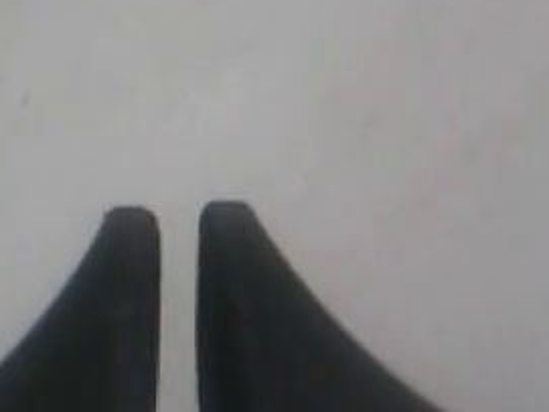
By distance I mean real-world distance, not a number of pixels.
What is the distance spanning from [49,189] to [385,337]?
0.141 meters

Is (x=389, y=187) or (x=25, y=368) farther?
(x=389, y=187)

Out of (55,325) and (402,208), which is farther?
(402,208)

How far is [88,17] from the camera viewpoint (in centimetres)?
40.6

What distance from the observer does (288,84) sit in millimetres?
402

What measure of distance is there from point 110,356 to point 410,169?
0.316 metres

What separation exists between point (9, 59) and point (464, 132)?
0.611ft

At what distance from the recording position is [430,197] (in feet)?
1.295

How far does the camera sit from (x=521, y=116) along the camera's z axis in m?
0.400

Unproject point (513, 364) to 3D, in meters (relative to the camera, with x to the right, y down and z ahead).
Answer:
(0.086, 0.056, 0.386)

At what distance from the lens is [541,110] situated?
401 mm

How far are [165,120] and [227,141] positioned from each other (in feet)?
0.088

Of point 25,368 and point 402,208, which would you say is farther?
point 402,208

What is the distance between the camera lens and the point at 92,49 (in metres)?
0.403

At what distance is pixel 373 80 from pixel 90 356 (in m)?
0.324

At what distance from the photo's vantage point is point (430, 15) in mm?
406

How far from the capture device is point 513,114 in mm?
400

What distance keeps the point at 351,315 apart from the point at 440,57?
10.8 cm

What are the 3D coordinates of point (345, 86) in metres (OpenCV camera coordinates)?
(0.029, -0.048, 0.402)

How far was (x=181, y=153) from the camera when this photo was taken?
397 mm

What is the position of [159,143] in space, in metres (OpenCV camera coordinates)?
(-0.046, -0.025, 0.397)
